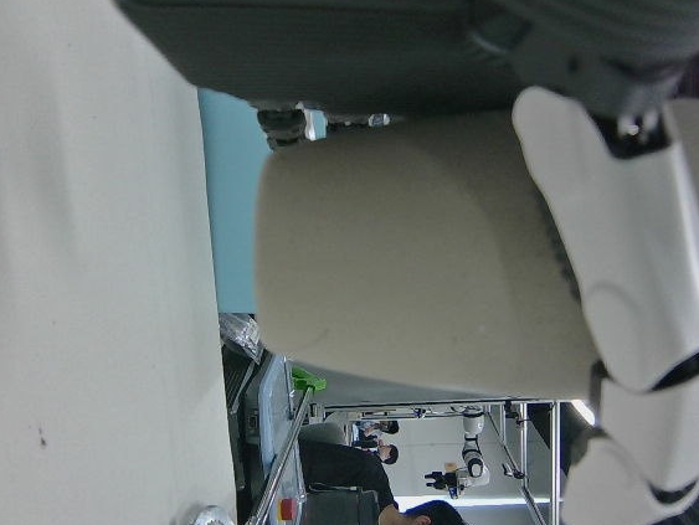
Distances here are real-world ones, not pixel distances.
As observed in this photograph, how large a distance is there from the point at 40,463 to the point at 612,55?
0.294 meters

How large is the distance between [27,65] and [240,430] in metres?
0.555

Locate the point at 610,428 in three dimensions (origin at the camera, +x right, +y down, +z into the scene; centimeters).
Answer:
(4.1, 2.6, 8.9)

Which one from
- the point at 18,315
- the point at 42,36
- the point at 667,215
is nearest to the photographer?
the point at 667,215

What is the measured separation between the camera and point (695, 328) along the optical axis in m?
0.074

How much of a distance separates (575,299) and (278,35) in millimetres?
66

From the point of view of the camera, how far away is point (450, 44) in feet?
0.263

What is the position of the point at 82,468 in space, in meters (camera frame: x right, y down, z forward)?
(-0.142, 0.110, 0.306)

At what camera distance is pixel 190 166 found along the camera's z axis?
502 mm

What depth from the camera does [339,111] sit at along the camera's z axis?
10.8cm

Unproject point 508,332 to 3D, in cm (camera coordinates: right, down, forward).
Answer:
(2.9, 1.3, 10.4)

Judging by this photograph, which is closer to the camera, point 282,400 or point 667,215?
point 667,215

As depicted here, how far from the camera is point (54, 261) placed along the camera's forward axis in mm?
288

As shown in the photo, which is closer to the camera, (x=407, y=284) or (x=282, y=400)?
(x=407, y=284)

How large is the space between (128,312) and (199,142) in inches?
8.42

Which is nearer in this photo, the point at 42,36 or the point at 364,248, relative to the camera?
the point at 364,248

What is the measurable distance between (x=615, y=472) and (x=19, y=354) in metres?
0.253

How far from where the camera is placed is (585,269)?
0.082m

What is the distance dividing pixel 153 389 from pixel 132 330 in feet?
0.175

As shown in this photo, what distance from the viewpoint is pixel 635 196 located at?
0.072 metres

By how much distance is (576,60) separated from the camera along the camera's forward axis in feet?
0.222

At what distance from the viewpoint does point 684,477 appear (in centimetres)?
8.5

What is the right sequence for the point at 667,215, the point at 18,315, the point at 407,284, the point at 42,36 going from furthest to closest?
the point at 42,36
the point at 18,315
the point at 407,284
the point at 667,215
